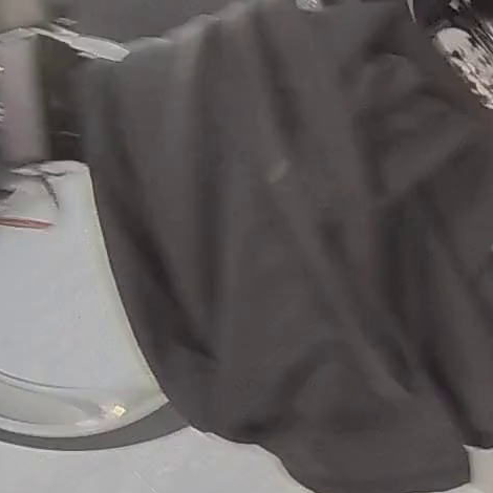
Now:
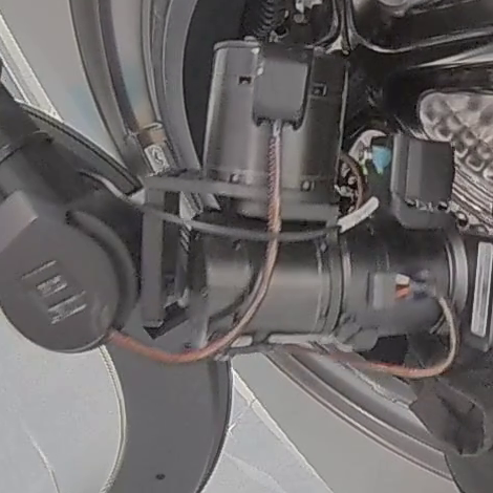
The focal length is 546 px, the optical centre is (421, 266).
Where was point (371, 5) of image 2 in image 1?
out of view
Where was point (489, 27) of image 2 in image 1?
out of view
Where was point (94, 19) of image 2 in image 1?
out of view
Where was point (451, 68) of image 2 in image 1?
out of view
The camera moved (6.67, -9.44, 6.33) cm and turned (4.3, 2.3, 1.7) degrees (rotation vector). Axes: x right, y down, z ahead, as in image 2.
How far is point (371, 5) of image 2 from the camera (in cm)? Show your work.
Same point in image 1: out of view, so can't triangulate
Depth by eye ≈ 52.9 cm
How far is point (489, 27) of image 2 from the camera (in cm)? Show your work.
Same point in image 1: out of view, so can't triangulate
Depth by eye ≈ 46.2 cm
